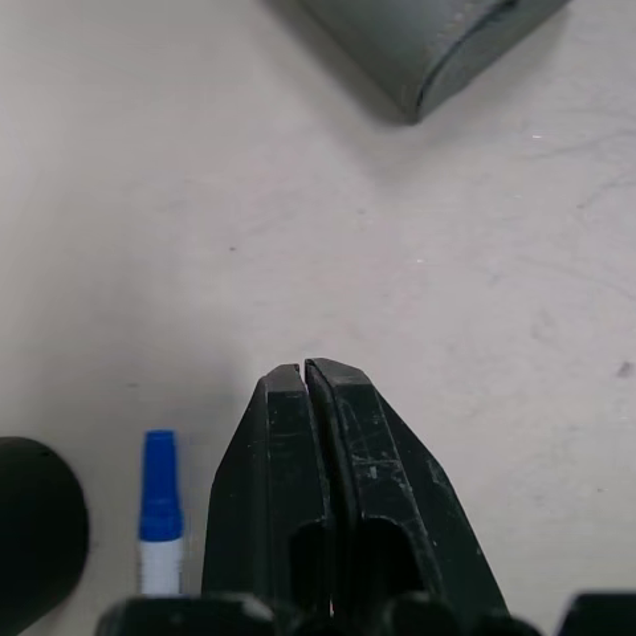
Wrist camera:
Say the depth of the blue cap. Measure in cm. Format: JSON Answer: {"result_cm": 13.6}
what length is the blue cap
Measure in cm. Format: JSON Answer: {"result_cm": 2.8}
